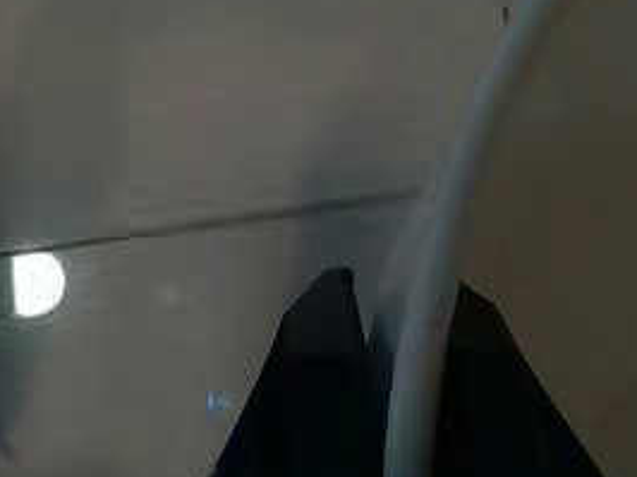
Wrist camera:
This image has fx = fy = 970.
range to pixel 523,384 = 8.0 centimeters.
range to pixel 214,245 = 67.1 centimeters.
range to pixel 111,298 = 66.9 centimeters.
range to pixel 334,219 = 66.8 centimeters.
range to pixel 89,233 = 67.5 centimeters.
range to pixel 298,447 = 7.4 centimeters.
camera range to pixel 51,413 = 66.1 centimeters.
